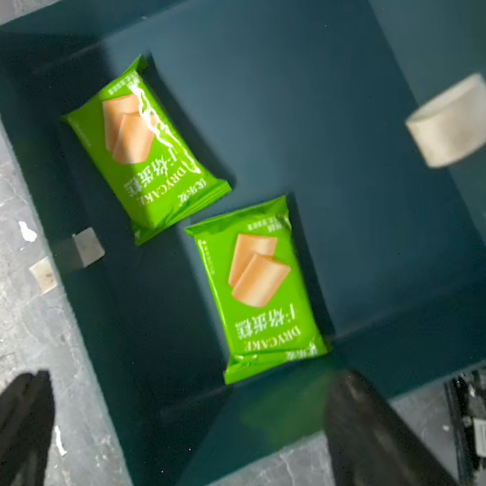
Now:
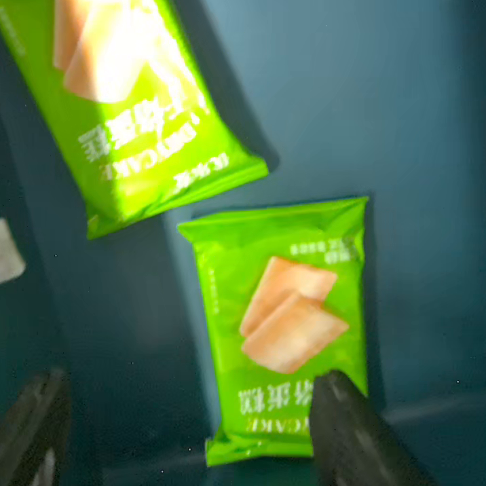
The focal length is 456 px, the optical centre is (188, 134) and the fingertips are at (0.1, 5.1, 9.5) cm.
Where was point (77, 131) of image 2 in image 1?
[122, 181]
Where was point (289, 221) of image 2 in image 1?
[246, 213]
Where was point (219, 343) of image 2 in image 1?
[218, 293]
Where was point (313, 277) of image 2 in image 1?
[263, 241]
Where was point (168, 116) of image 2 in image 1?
[170, 164]
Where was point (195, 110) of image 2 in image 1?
[184, 159]
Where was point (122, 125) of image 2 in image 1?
[146, 174]
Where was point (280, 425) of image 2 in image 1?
[265, 344]
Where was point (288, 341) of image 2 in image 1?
[258, 285]
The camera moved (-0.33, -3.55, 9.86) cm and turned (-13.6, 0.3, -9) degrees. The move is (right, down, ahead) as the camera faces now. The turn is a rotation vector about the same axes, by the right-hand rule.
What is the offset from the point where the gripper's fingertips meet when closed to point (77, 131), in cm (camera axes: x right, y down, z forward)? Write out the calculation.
Match in image 1: (122, 181)
Lens distortion: small
With the camera's turn undone = (122, 181) rotated by (13.6, -0.3, 9) degrees = (121, 61)
Shift in y = 61 − 131 = -70 px
Pixels from centre = 61 − 134 = -73 px
Depth = (focal length × move down − pixels from centre × move ahead) ÷ shift = (456 × (-3.55) − (-73) × 9.86) ÷ (-70) = (-1618.8 − (-719.78)) ÷ (-70) = -899.02 ÷ (-70) = 12.8 cm
Right of the camera = (x − centre x) × depth ÷ focal length = (77 − 188) × 12.8 ÷ 456 = -3.1 cm
Down from the camera = (y − centre y) × depth ÷ focal length = (131 − 134) × 12.8 ÷ 456 = -0.1 cm
From the fingertips = (right, down, depth) − fingertips = (-3.1, -0.1, 12.8) − (0.1, 5.1, 9.5) = (-3.2, -5.2, 3.3) cm
Between the fingers? no
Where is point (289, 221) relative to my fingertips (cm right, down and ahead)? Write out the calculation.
Match in image 1: (246, 213)
Lens distortion: small
With the camera's turn undone = (246, 213) rotated by (13.6, -0.3, 9) degrees = (238, 112)
Shift in y = 112 − 221 = -109 px
Pixels from centre = 112 − 134 = -22 px
Depth = (focal length × move down − pixels from centre × move ahead) ÷ shift = (456 × (-3.55) − (-22) × 9.86) ÷ (-109) = (-1618.8 − (-216.92)) ÷ (-109) = -1401.88 ÷ (-109) = 12.9 cm
Right of the camera = (x − centre x) × depth ÷ focal length = (289 − 188) × 12.9 ÷ 456 = 2.9 cm
Down from the camera = (y − centre y) × depth ÷ focal length = (221 − 134) × 12.9 ÷ 456 = 2.5 cm
From the fingertips = (right, down, depth) − fingertips = (2.9, 2.5, 12.9) − (0.1, 5.1, 9.5) = (2.8, -2.6, 3.4) cm
Between the fingers? no
